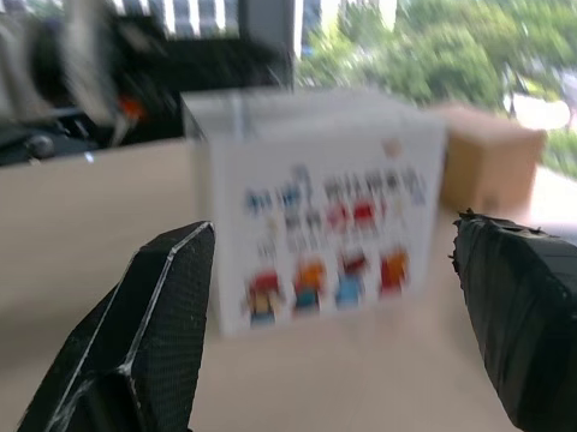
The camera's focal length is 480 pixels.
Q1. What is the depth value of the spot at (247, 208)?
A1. about 26.1 centimetres

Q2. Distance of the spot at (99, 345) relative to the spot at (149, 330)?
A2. about 0.7 centimetres

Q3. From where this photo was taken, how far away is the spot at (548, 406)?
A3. about 6.8 centimetres

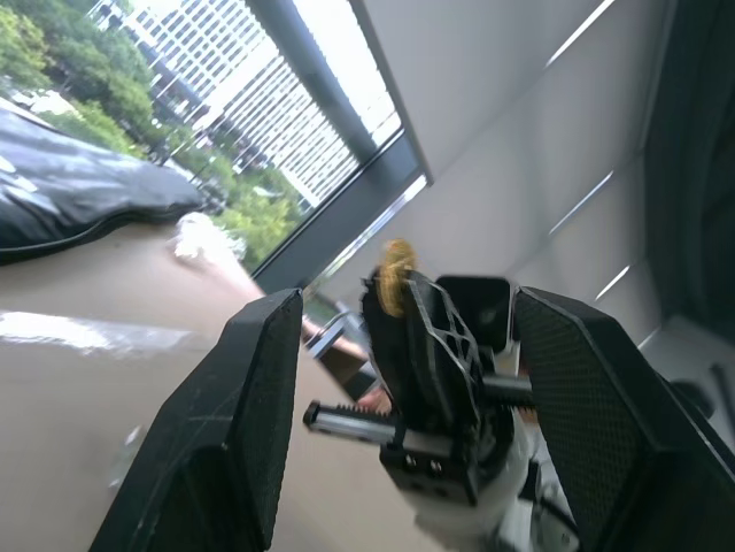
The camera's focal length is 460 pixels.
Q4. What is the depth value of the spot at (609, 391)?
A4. about 6.6 centimetres

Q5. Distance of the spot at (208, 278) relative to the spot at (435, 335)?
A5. about 59.3 centimetres

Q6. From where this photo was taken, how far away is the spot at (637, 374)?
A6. about 6.6 centimetres

